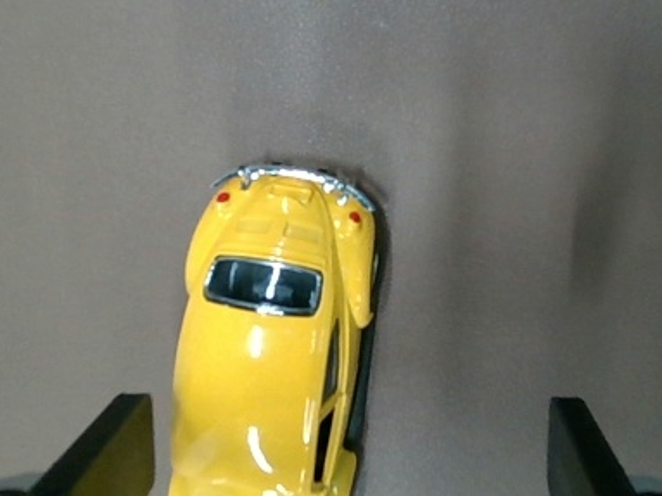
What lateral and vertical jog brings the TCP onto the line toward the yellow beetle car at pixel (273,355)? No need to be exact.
left: 0.02 m; up: 0.02 m

